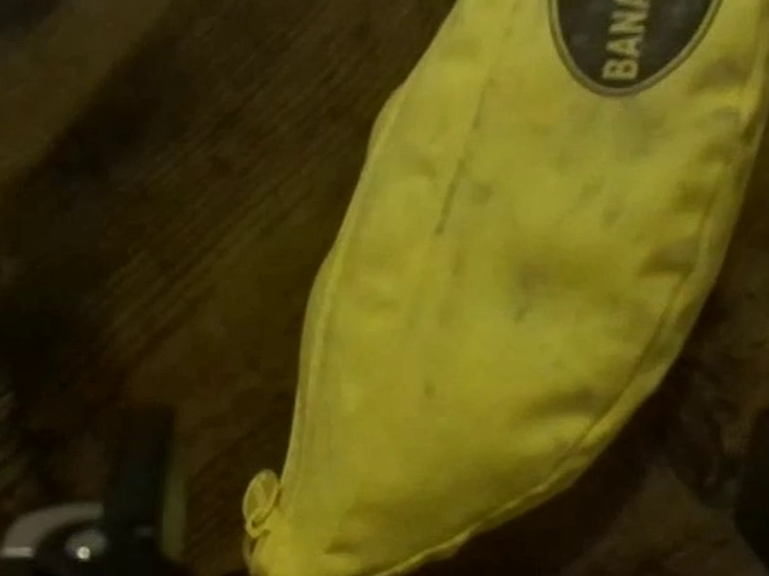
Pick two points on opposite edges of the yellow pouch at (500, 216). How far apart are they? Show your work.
Physical size: about 7.6 cm
Edges: (364, 164), (707, 295)
Apparent size = sqrt((707 - 364)^2 + (295 - 164)^2) = 367 px
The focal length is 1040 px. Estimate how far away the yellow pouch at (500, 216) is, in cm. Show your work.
Distance = focal length * physical size / apparent size = 1040 * 7.6 / 367 = 21.5 cm
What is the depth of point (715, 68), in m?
0.197
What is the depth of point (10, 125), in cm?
24.8
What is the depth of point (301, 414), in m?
0.237
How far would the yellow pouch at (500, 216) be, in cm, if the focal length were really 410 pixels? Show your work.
Distance = focal length * physical size / apparent size = 410 * 7.6 / 367 = 8.5 cm
